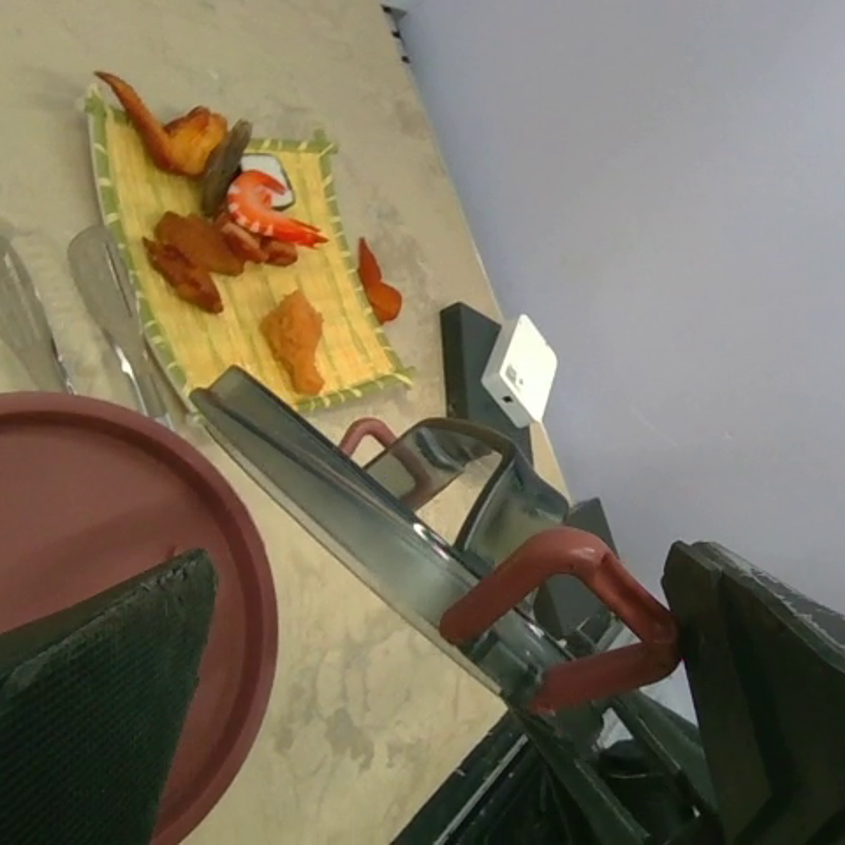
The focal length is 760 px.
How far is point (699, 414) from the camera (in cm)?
80.3
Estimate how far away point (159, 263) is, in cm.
46.5
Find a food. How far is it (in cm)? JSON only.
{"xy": [296, 333], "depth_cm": 51.8}
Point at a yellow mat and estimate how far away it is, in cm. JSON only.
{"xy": [342, 344], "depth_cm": 59.0}
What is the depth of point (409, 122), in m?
0.785
